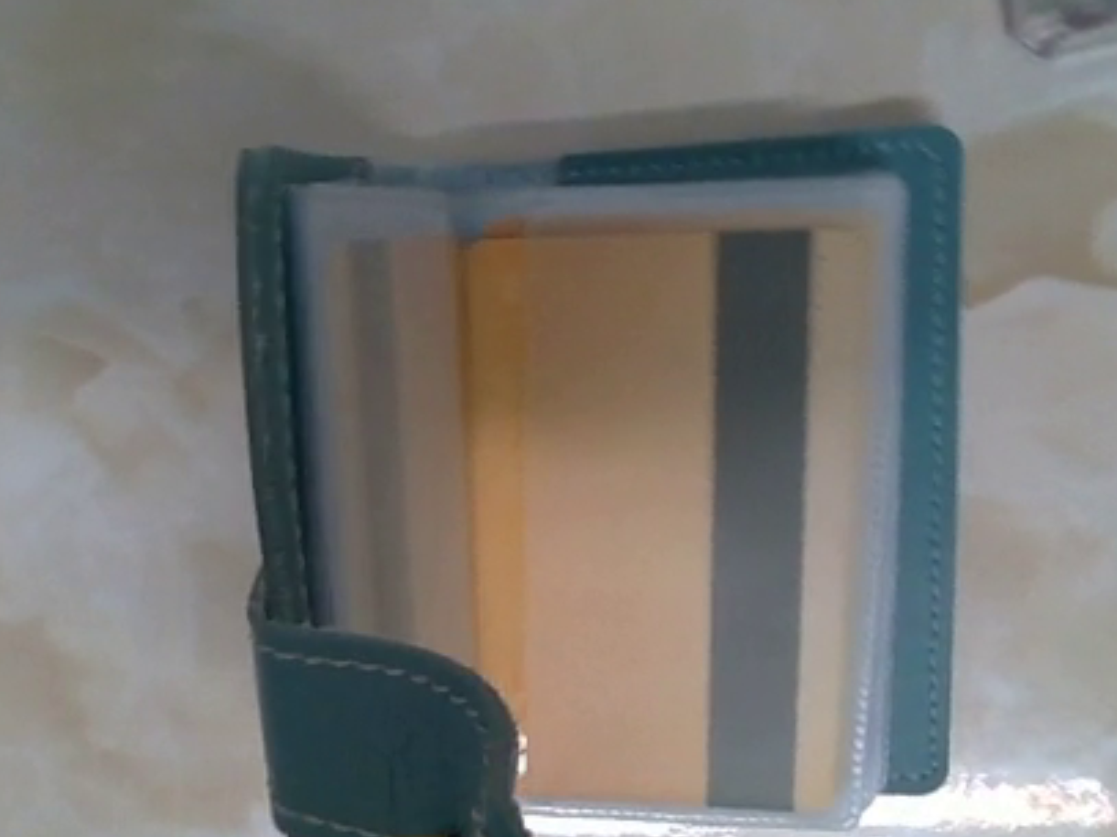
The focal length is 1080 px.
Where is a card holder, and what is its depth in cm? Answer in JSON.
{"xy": [607, 418], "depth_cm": 15.6}
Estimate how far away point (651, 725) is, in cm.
16.5
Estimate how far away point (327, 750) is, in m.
0.105
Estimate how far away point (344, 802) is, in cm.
10.6
